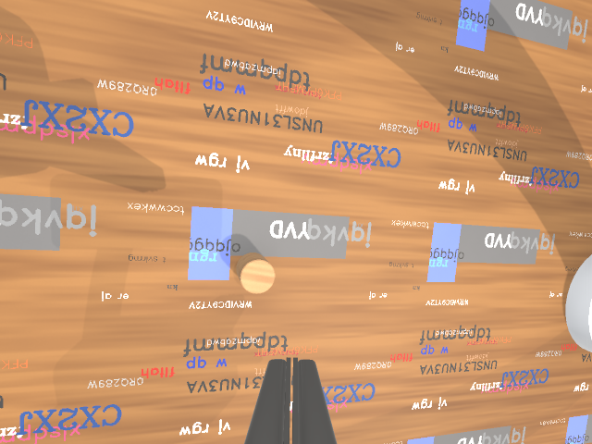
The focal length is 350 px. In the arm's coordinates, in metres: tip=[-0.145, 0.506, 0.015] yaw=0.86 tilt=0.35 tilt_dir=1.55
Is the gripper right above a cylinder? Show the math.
Cylinder: pixel (255, 273)
Where the gripper would land: (252, 292)
Error right in the image ≈ 0.001 m
Error up in the image ≈ 0.010 m
Image right, in the arm's axes = (cos(yaw), sin(yaw)) = (cos(0.86), sin(0.86)) = (0.652, 0.758)
Image up, in the arm's axes = (-sin(yaw), cos(yaw)) = (-0.758, 0.652)
Move = error right * image right + error up * image up = 0.001 * (0.652, 0.758) + 0.010 * (-0.758, 0.652) = (-0.007, 0.007) m
New position = tip + move = (-0.145, 0.506) + (-0.007, 0.007) = (-0.152, 0.513) m
Distance to move = sqrt((-0.007)^2 + 0.007^2) = 0.010 m
Lined up (within 0.02 m)? 0.010 < 0.02, so yes
